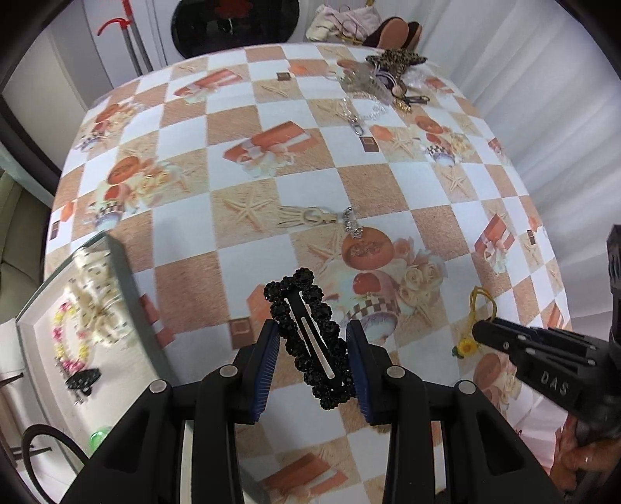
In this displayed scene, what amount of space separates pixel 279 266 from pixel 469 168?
31.1 cm

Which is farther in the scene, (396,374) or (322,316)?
(322,316)

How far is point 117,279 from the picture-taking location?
149mm

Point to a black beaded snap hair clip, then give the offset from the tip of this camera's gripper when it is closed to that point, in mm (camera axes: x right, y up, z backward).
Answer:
(310, 333), offset (-1, 0, 13)

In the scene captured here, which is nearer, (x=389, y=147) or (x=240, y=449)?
(x=240, y=449)

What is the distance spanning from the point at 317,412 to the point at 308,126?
30.4 cm

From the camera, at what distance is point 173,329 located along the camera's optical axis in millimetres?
178

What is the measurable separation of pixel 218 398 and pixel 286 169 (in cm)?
22.2

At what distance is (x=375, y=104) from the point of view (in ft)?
0.942

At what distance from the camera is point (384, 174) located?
0.820 feet

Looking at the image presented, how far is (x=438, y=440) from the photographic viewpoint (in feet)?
0.578

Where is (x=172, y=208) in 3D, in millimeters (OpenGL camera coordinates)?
(-141, 57, -206)

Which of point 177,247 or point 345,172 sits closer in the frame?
point 177,247

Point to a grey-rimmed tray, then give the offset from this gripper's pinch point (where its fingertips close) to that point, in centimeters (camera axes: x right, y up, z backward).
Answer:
[124,287], offset (-16.0, 1.6, -2.6)

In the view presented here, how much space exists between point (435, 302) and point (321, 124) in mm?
243

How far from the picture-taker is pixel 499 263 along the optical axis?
0.808 ft

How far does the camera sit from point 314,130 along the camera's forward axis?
0.254 metres

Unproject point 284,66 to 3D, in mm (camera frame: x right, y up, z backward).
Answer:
(-47, 320, -285)

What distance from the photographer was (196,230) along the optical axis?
0.669 ft
